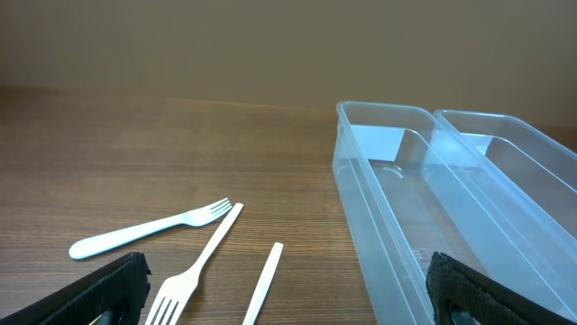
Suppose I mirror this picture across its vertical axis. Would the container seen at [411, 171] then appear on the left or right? left
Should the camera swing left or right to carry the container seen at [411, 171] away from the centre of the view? left
